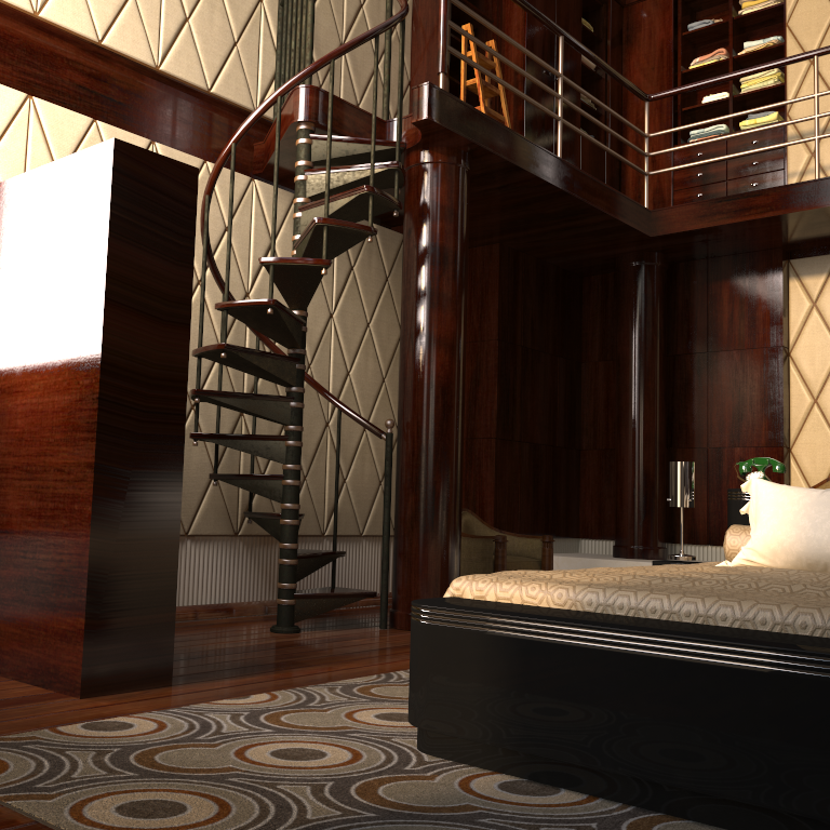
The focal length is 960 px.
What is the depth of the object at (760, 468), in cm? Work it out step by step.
Edge pixels: (736, 470), (785, 465)
Actual size ≈ 19.5 cm
Size in the image = √((785 - 736)² + (470 - 465)²) = 49 px
Distance = focal length × actual size / size in the image = 960 × 19.5 / 49 = 382.0 cm
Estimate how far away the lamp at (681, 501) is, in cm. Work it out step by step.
Edge pixels: (682, 461), (681, 561)
Actual size ≈ 39.7 cm
Size in the image = √((682 - 681)² + (561 - 461)²) = 100 px
Distance = focal length × actual size / size in the image = 960 × 39.7 / 100 = 381.1 cm
